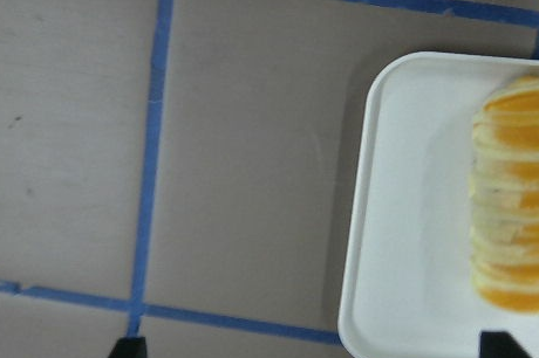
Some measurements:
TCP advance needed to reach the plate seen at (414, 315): 219 mm.
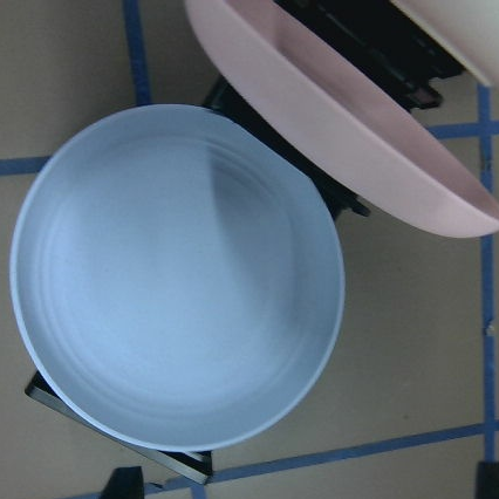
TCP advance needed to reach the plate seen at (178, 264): 201 mm.
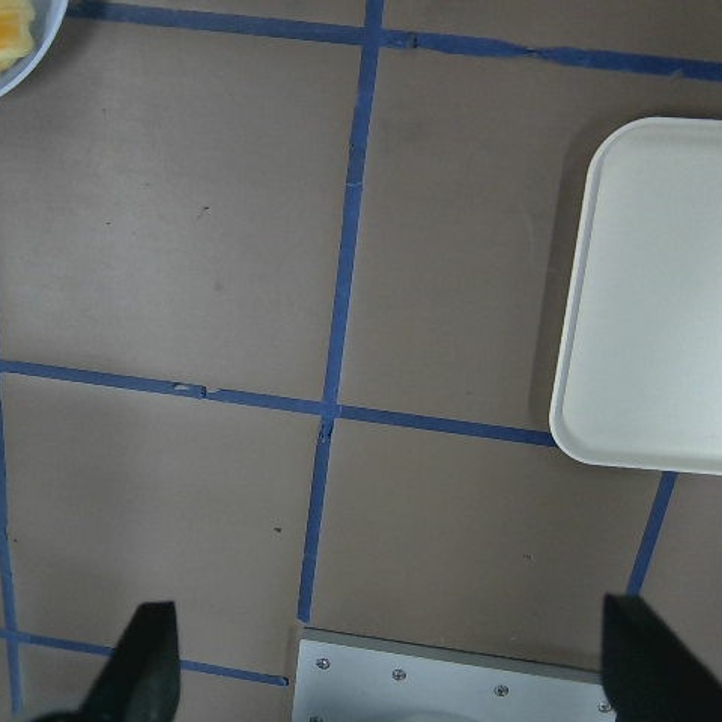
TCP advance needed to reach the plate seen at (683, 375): 294 mm.
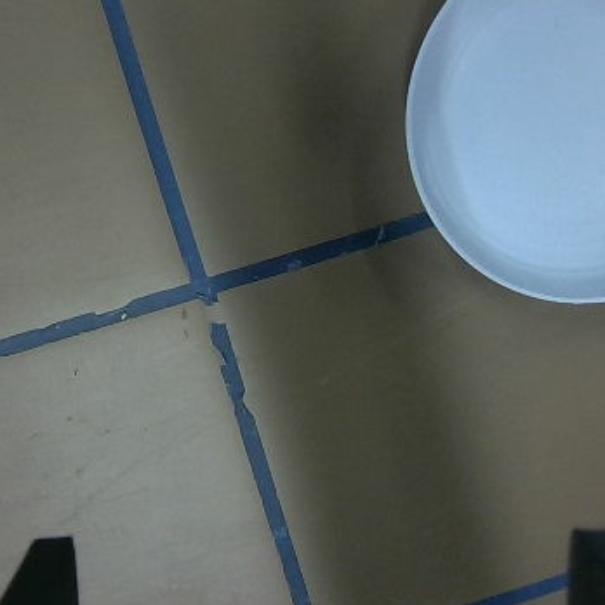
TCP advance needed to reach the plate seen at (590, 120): 300 mm.
